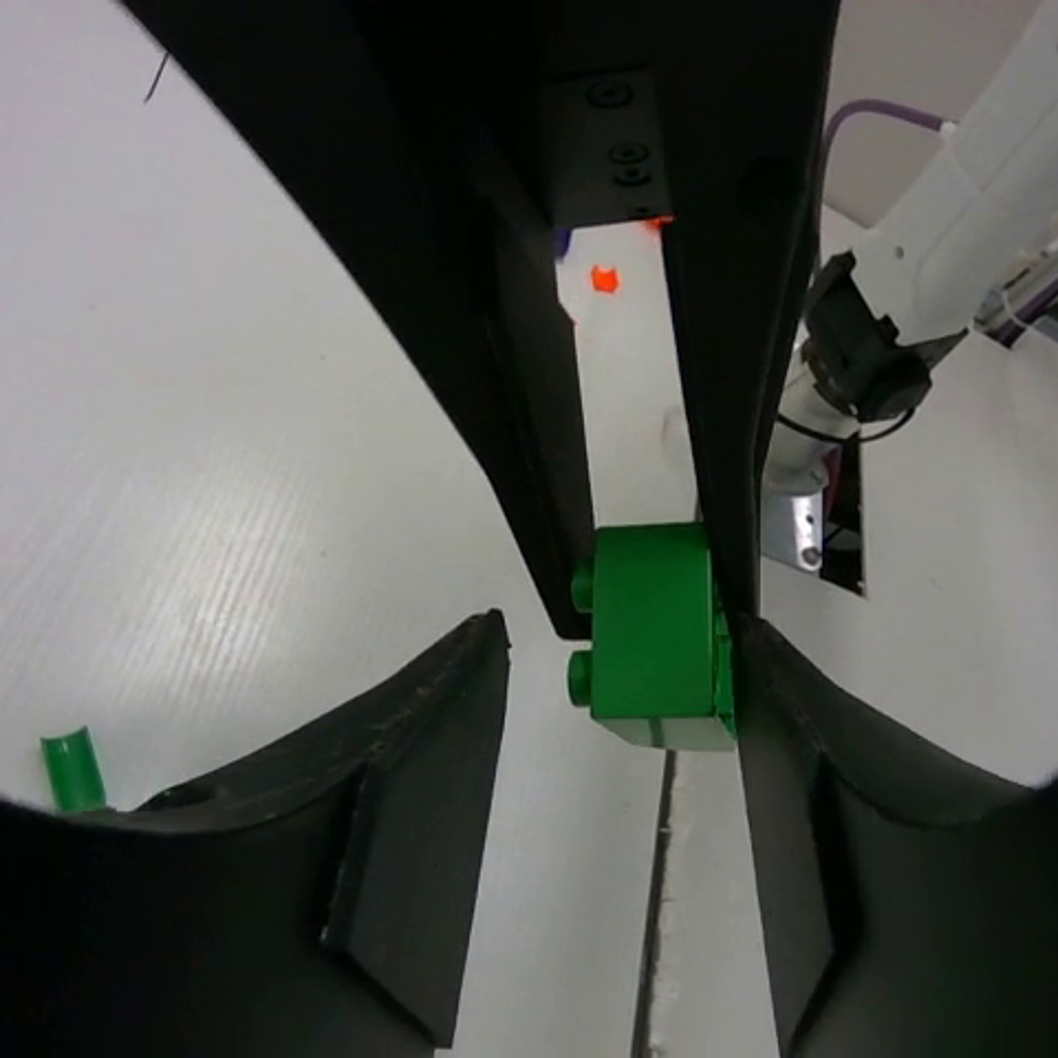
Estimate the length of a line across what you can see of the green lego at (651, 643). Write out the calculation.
Actual span ≈ 3.7 cm
Edge pixels: (651, 525), (651, 746)
Apparent span = 746 - 525 = 221 px
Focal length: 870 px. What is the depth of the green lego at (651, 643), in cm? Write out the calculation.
Distance = focal length · actual span / apparent span = 870 · 3.7 / 221 = 14.6 cm
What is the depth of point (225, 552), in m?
0.399
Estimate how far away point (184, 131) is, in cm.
49.5
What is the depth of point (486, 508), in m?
0.478
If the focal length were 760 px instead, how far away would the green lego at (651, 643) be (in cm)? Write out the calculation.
Distance = focal length · actual span / apparent span = 760 · 3.7 / 221 = 12.7 cm
